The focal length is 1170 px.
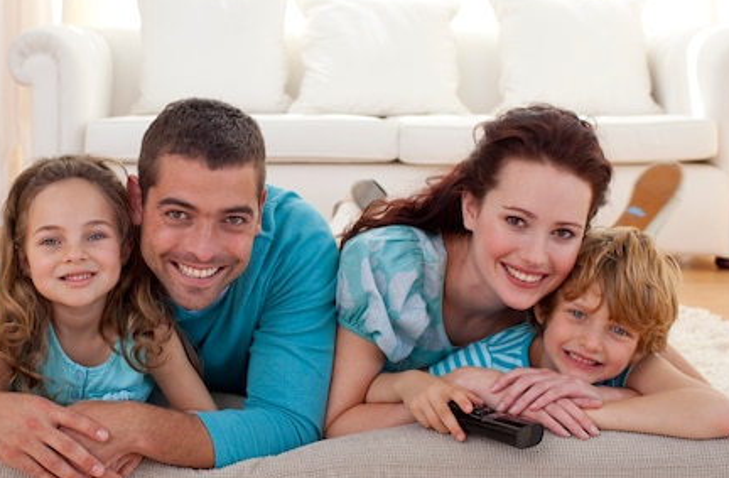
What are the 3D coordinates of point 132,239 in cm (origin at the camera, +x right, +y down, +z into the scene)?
(-37, 0, 182)

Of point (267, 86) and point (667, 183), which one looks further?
point (267, 86)

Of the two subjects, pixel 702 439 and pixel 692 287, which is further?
pixel 692 287

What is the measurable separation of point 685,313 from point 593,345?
1683 millimetres

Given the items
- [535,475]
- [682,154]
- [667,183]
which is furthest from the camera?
[682,154]

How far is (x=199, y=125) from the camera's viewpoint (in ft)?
5.70

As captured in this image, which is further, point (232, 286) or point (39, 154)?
point (39, 154)

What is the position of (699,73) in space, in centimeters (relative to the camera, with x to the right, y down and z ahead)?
(123, -61, 436)

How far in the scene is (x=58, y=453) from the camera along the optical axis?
1613 mm

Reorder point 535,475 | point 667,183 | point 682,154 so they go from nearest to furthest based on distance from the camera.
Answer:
point 535,475 → point 667,183 → point 682,154

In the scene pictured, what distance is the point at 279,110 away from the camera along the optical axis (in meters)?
4.54

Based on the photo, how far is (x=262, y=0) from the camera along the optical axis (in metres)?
4.59

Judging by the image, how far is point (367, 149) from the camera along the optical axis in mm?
4124

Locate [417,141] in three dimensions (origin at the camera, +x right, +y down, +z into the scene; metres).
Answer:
(0.19, -0.34, 4.10)

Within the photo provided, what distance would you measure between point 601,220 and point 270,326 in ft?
7.93

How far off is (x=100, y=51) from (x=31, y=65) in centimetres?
35

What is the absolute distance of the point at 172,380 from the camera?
6.10ft

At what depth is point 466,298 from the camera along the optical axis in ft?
6.49

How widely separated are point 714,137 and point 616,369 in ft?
8.27

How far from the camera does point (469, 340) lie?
2.07 metres

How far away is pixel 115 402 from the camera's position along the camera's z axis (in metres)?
1.67

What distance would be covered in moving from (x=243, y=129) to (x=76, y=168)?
0.89 feet

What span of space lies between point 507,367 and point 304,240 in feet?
1.30
